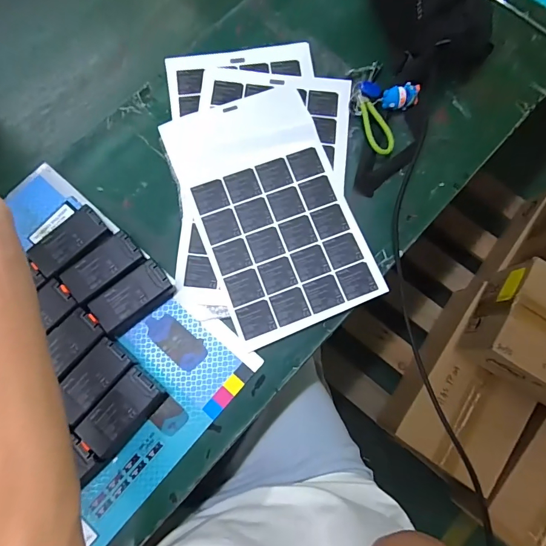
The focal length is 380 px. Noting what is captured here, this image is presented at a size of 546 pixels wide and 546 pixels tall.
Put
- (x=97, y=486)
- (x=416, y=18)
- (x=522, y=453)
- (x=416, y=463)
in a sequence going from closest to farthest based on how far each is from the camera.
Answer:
(x=97, y=486) < (x=416, y=18) < (x=522, y=453) < (x=416, y=463)

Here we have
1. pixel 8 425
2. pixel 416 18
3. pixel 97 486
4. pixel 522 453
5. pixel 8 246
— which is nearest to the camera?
pixel 8 425

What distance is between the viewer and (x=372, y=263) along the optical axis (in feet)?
1.50

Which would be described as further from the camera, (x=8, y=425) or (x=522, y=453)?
(x=522, y=453)

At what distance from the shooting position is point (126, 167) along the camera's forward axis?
0.49 m

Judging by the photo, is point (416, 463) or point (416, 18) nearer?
point (416, 18)

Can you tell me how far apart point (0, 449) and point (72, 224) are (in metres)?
0.25

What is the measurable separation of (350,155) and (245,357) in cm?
28.5

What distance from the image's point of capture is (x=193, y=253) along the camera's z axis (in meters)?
0.46

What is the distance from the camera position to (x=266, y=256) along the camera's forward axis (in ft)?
1.51

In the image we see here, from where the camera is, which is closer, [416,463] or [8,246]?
[8,246]

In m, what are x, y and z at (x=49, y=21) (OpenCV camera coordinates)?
(-0.312, -0.351, 0.536)

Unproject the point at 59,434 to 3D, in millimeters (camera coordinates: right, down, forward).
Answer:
(-169, 128, 305)

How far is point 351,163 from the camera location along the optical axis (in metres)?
0.49

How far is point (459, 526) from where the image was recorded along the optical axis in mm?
1011

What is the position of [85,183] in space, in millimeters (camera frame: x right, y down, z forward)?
(-237, -114, 487)

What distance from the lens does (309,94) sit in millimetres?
506

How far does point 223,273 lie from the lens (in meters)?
0.46

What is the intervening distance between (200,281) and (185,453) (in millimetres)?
190

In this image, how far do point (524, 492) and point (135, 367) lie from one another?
900 mm

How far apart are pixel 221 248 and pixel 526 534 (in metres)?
0.91

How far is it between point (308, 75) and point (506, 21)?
0.922 ft

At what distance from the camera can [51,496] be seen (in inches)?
11.17
